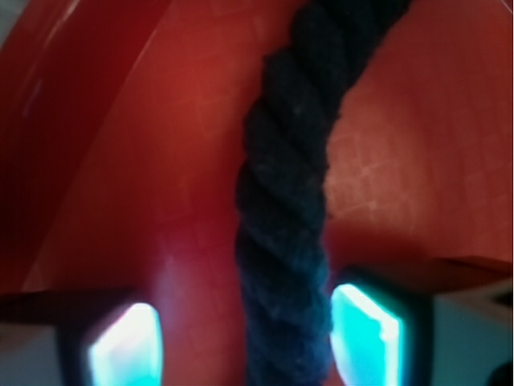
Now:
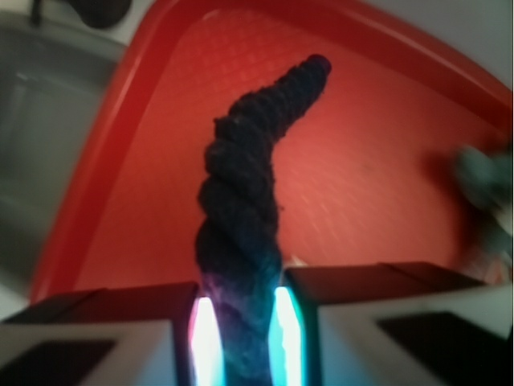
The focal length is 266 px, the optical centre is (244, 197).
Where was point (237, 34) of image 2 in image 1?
out of view
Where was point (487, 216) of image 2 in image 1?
out of view
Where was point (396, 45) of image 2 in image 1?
out of view
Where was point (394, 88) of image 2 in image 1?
out of view
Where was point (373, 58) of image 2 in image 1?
out of view
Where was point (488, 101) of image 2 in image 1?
out of view
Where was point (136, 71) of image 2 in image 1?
out of view
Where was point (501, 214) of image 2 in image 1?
out of view
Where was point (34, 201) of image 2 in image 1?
out of view
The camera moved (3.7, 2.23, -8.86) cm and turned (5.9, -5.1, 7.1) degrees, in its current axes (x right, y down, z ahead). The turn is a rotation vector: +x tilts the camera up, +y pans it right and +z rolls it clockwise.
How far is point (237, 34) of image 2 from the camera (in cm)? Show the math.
Match in image 1: out of view, so can't triangulate
Depth by eye: about 13.9 cm
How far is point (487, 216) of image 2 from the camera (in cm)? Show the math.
Match in image 1: out of view, so can't triangulate
Depth by eye: about 12.2 cm
